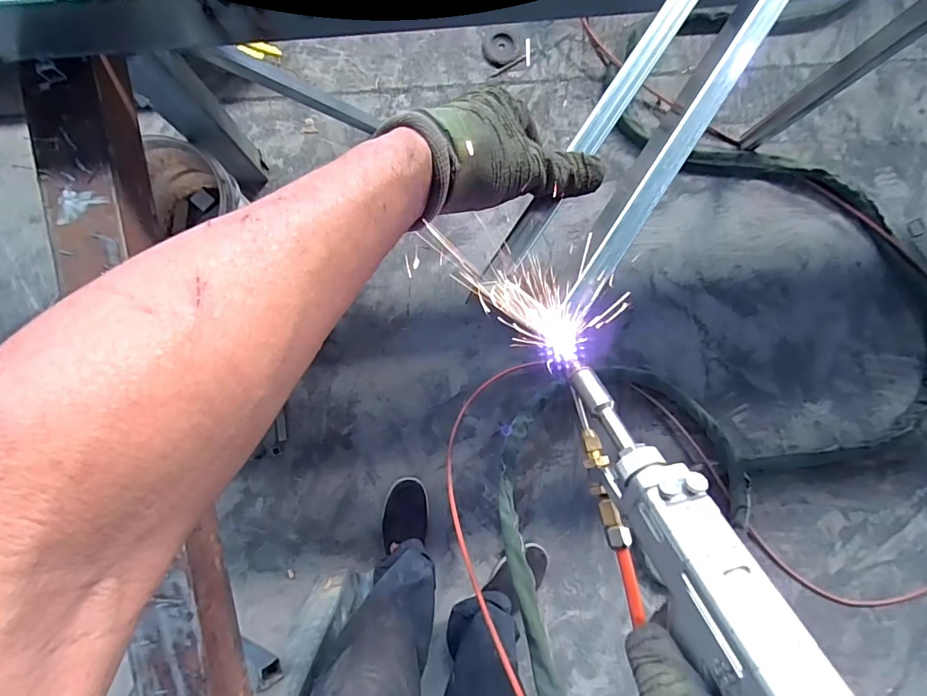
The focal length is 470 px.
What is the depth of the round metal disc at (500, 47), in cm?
119.3
